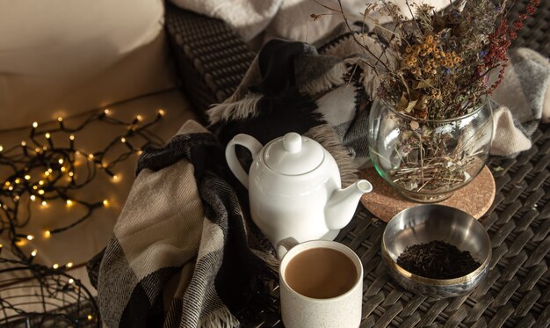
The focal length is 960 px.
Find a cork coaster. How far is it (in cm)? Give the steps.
Position in the image: (459, 200)
Edges: (362, 198), (494, 194)
Span in the image = sqrt((494 - 362)**2 + (198 - 194)**2) = 132 px
Actual span ~ 16.3 cm
Distance from the camera = focal length * actual span / span in the image = 960 * 16.3 / 132 = 118.5 cm
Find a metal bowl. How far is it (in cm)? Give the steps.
Position in the image: (432, 231)
Edges: (383, 236), (489, 258)
Span in the image = sqrt((489 - 383)**2 + (258 - 236)**2) = 108 px
Actual span ~ 12.7 cm
Distance from the camera = focal length * actual span / span in the image = 960 * 12.7 / 108 = 112.9 cm
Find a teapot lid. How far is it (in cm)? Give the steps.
Position in the image: (293, 155)
Edges: (264, 156), (323, 153)
Span in the image = sqrt((323 - 264)**2 + (156 - 153)**2) = 59 px
Actual span ~ 6.6 cm
Distance from the camera = focal length * actual span / span in the image = 960 * 6.6 / 59 = 107.4 cm
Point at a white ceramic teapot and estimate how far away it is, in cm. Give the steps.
Position in the image: (295, 188)
Edges: (228, 144), (348, 222)
Span in the image = sqrt((348 - 228)**2 + (222 - 144)**2) = 143 px
Actual span ~ 15.9 cm
Distance from the camera = focal length * actual span / span in the image = 960 * 15.9 / 143 = 106.7 cm
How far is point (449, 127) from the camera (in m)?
1.072
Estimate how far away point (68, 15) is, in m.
1.397
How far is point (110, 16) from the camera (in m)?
1.429
